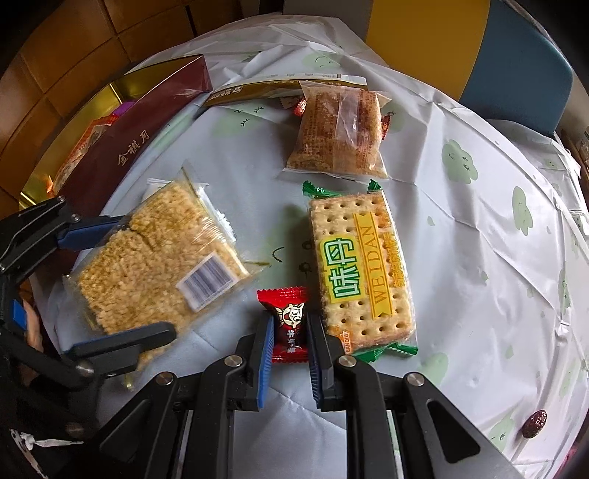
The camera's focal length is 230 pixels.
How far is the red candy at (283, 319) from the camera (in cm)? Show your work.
Physical size ≈ 3.9 cm
Edge pixels: (281, 288), (287, 362)
Size in the image = √((287 - 281)² + (362 - 288)²) = 74 px
Depth = focal length · physical size / size in the image = 230 · 3.9 / 74 = 12.1 cm
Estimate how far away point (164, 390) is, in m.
0.058
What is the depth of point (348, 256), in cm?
11.5
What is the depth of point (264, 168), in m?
0.157
